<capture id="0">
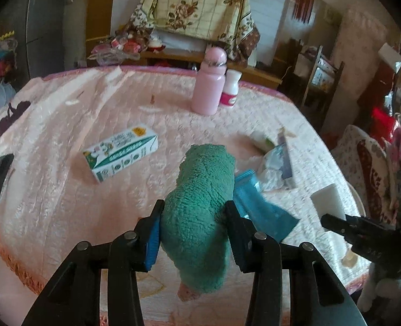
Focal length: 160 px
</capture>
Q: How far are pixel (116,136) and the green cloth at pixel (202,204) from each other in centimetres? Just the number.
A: 20.2
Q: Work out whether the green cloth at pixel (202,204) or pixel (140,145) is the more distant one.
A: pixel (140,145)
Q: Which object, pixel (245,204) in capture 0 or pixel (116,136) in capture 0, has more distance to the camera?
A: pixel (116,136) in capture 0
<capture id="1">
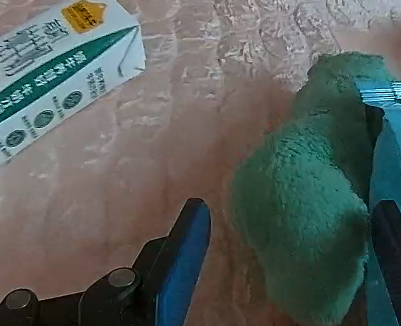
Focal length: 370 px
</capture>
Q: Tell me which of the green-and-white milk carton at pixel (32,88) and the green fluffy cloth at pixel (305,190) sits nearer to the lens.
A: green fluffy cloth
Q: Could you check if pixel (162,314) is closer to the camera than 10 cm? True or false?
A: True
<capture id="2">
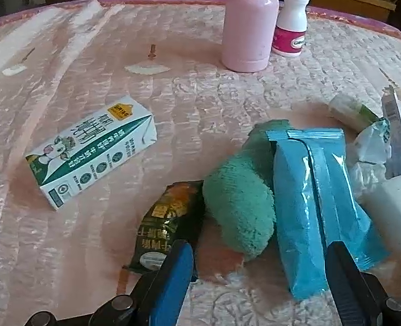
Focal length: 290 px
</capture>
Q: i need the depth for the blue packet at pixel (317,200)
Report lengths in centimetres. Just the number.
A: 18.8
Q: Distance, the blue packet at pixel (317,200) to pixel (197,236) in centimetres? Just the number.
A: 9.0
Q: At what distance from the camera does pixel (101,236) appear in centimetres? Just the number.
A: 21.9
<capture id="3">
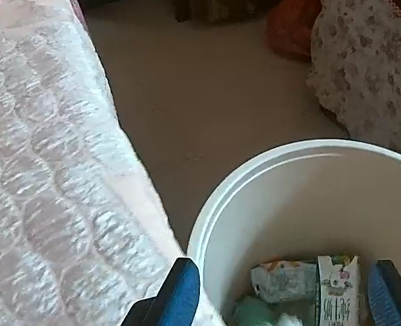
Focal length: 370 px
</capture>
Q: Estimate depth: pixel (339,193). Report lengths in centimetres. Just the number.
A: 36.1
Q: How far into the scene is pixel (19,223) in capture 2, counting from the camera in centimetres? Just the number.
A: 22.4
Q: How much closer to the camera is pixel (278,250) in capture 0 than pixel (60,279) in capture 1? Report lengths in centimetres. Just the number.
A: 8.5
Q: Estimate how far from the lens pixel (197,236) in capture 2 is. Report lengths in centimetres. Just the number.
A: 21.2
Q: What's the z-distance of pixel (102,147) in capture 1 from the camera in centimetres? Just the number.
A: 17.9
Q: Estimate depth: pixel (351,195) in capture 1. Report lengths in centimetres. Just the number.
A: 11.8
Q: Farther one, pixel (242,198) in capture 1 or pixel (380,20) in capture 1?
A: pixel (380,20) in capture 1
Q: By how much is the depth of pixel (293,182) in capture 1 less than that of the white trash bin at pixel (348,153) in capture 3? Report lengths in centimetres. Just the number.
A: 21.1
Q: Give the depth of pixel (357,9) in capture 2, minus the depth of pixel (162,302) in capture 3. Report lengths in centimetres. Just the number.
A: 107.0
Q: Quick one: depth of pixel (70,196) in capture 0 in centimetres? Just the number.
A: 18.6
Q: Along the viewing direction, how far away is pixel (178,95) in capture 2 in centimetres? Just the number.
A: 34.5
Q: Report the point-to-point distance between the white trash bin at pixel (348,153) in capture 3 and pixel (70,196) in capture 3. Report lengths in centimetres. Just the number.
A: 24.9
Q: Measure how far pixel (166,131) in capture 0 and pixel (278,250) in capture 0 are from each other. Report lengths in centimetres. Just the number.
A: 30.2
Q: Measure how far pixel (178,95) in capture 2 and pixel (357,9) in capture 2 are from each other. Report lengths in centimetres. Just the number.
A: 133.4
